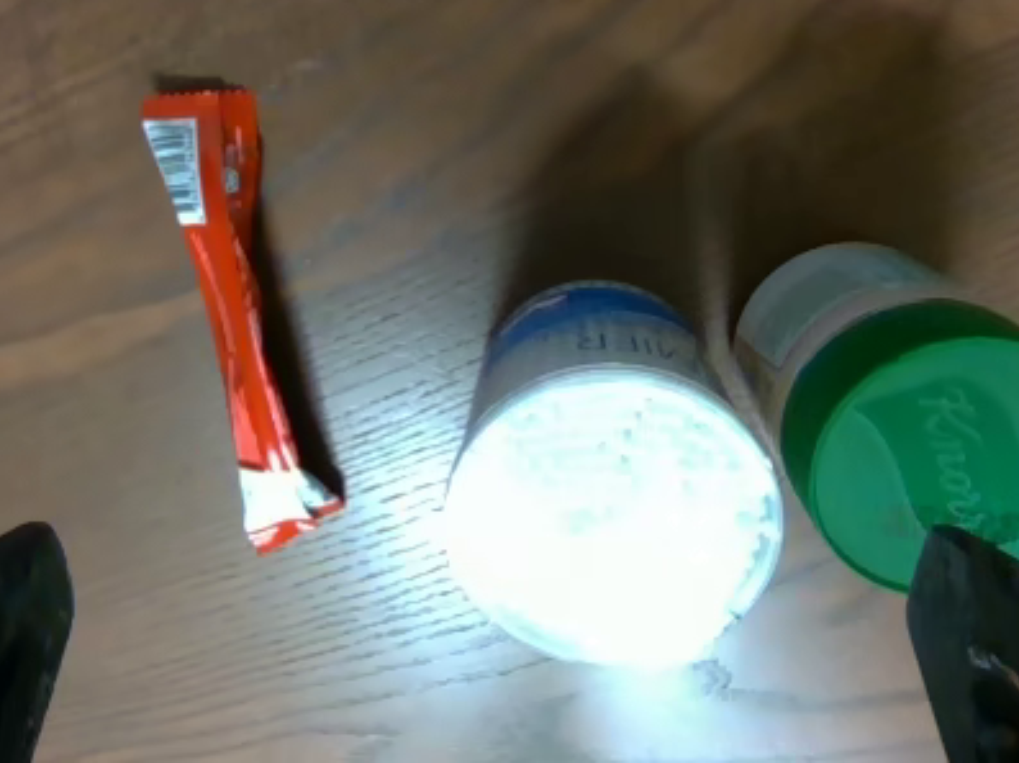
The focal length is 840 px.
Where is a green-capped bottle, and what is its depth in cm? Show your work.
Position in the image: (950, 456)
Edges: (827, 538), (994, 310)
Span in pixels = √((994 - 827)² + (538 - 310)²) = 283 px
True span ≈ 6.3 cm
Distance from the camera = focal length · true span / span in pixels = 840 · 6.3 / 283 = 18.7 cm
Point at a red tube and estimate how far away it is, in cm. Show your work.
Position in the image: (237, 314)
Edges: (191, 82), (305, 530)
Span in pixels = √((305 - 191)² + (530 - 82)²) = 462 px
True span ≈ 15.1 cm
Distance from the camera = focal length · true span / span in pixels = 840 · 15.1 / 462 = 27.5 cm
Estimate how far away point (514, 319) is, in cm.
25.7
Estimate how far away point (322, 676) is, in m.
0.320
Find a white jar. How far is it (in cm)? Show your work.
Position in the image: (614, 479)
Edges: (466, 433), (780, 529)
Span in pixels = √((780 - 466)² + (529 - 433)²) = 328 px
True span ≈ 7.5 cm
Distance from the camera = focal length · true span / span in pixels = 840 · 7.5 / 328 = 19.2 cm
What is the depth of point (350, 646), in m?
0.315
